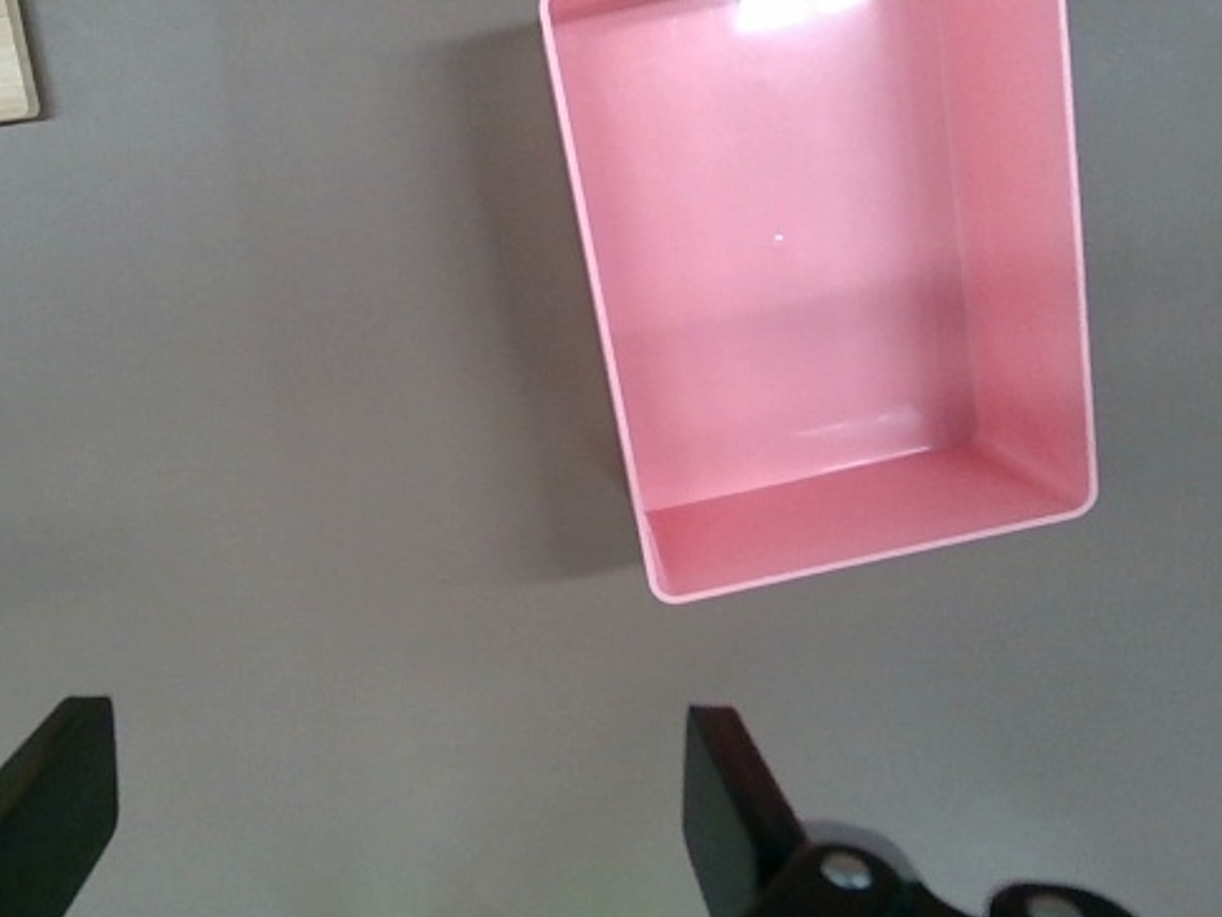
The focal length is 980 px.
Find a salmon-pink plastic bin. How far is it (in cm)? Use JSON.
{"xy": [816, 112], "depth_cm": 55.7}
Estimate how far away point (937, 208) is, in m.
0.572
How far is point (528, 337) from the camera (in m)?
0.586
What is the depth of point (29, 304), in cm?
57.4
